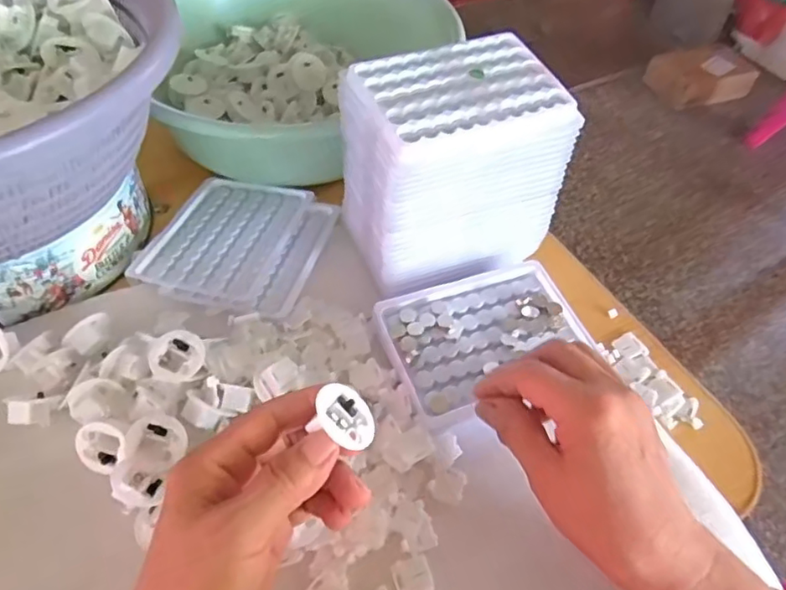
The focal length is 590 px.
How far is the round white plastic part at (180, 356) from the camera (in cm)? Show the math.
Endpoints: (147, 356), (205, 355)
Real size ~ 3.6 cm
Size in pixels = sqrt((205 - 147)**2 + (356 - 355)**2) = 58 px
Distance = focal length * real size / size in pixels = 590 * 3.6 / 58 = 36.6 cm
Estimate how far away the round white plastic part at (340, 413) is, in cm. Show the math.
Endpoints: (314, 403), (375, 431)
Real size ~ 3.1 cm
Size in pixels = sqrt((375 - 314)**2 + (431 - 403)**2) = 67 px
Distance = focal length * real size / size in pixels = 590 * 3.1 / 67 = 27.3 cm
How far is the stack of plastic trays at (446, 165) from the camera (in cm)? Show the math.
Endpoints: (461, 43), (461, 277)
Real size ~ 16.3 cm
Size in pixels = 277 - 43 = 234 px
Distance = focal length * real size / size in pixels = 590 * 16.3 / 234 = 41.1 cm
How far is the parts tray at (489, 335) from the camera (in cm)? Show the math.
Endpoints: (399, 374), (558, 288)
Real size ~ 12.1 cm
Size in pixels = sqrt((558 - 399)**2 + (374 - 288)**2) = 181 px
Distance = focal length * real size / size in pixels = 590 * 12.1 / 181 = 39.4 cm
